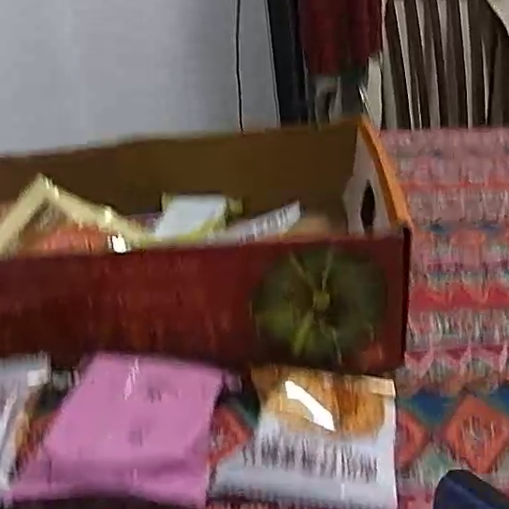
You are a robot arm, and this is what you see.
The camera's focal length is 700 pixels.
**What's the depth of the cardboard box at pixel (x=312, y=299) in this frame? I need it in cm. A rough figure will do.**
30 cm

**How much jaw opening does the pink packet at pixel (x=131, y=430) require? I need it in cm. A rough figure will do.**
6 cm

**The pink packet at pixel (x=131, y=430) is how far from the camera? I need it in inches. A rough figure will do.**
10 in

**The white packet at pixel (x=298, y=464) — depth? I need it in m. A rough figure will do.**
0.24 m

